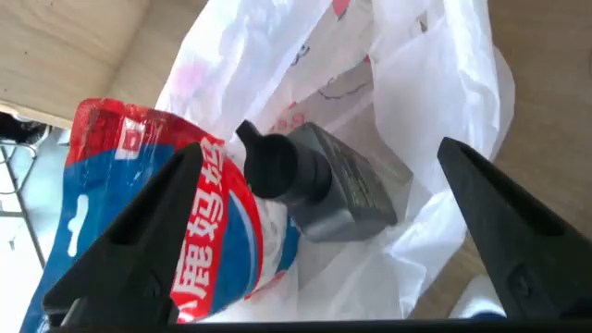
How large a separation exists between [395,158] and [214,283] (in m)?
0.158

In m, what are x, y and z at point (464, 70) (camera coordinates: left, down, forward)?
(-0.082, -0.046, 0.145)

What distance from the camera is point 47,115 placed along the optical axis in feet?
1.623

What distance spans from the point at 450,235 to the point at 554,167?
0.087 m

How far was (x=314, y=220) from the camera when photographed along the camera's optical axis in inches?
6.21

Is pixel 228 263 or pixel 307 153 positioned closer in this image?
pixel 307 153

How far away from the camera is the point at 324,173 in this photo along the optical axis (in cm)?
15.2

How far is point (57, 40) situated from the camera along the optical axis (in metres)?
0.449

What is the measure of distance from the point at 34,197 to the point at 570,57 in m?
2.995

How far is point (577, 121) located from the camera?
0.189 meters

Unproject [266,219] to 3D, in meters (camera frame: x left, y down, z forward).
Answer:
(0.022, 0.043, 0.240)

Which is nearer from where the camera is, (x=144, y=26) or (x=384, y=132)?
(x=384, y=132)

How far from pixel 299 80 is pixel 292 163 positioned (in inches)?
4.88

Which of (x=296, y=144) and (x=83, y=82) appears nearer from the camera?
(x=296, y=144)

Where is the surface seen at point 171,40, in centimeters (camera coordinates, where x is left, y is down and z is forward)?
(17.9, -18.3, 44.0)

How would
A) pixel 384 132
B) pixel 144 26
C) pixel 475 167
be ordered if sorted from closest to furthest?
pixel 475 167, pixel 384 132, pixel 144 26

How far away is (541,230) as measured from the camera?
0.076 meters

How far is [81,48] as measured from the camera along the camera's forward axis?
47.2 cm

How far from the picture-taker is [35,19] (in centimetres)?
42.2

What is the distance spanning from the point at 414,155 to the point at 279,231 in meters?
0.125

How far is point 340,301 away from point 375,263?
0.034 metres

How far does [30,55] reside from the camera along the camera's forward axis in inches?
17.27

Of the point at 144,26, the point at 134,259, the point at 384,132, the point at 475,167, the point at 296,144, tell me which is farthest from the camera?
the point at 144,26
